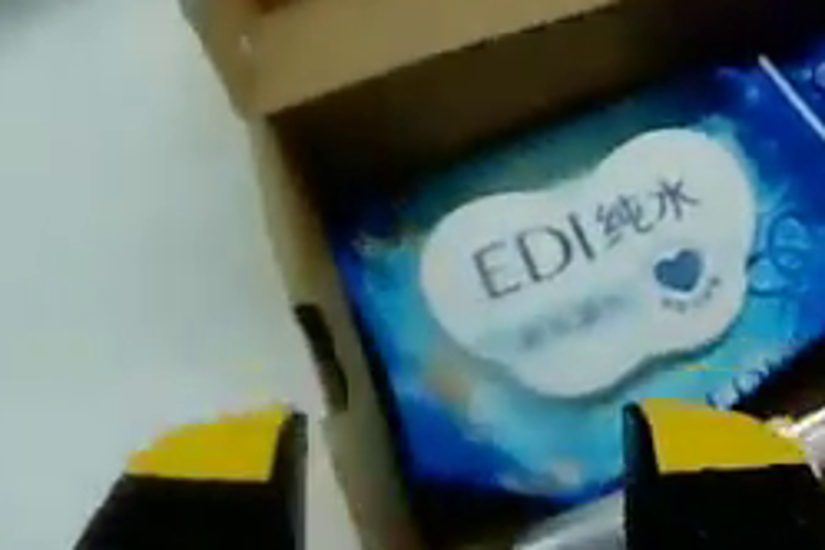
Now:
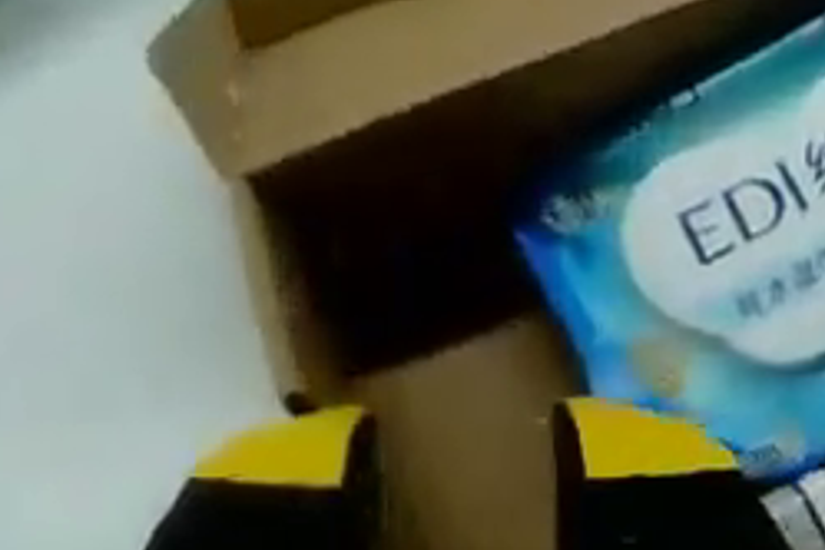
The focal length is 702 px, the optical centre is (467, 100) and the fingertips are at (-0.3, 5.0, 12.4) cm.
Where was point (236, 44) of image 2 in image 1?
[252, 1]
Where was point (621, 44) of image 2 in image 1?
[622, 17]
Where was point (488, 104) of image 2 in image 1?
[500, 64]
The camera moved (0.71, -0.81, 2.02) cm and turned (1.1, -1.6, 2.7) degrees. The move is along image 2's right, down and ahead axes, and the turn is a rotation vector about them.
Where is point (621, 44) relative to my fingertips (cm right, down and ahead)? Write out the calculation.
Same point in image 1: (622, 17)
Lens distortion: small
Without the rotation = (622, 17) rotated by (-1.1, 1.6, -2.7) degrees = (639, 22)
Disparity in y = 22 − 44 = -22 px
Pixels from centre = 22 − 100 = -78 px
Depth = (focal length × move down − pixels from centre × move ahead) ÷ disparity = (702 × (-0.81) − (-78) × 2.02) ÷ (-22) = (-568.62 − (-157.56)) ÷ (-22) = -411.06 ÷ (-22) = 18.7 cm
Right of the camera = (x − centre x) × depth ÷ focal length = (621 − 467) × 18.7 ÷ 702 = 4.1 cm
Down from the camera = (y − centre y) × depth ÷ focal length = (44 − 100) × 18.7 ÷ 702 = -1.5 cm
From the fingertips = (right, down, depth) − fingertips = (4.1, -1.5, 18.7) − (-0.3, 5.0, 12.4) = (4.4, -6.5, 6.3) cm
Would the fingertips close on that exact spot? no
